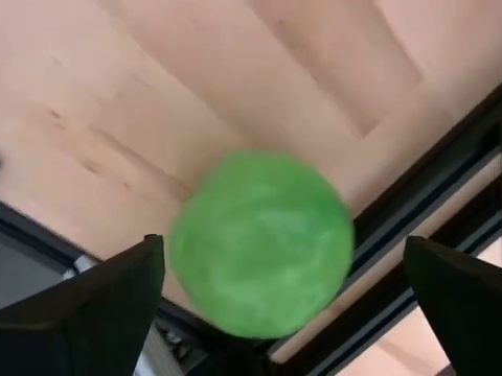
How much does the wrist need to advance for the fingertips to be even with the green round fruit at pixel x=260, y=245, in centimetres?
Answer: 2.2
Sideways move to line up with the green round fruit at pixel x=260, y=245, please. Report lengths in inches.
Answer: left 0.4
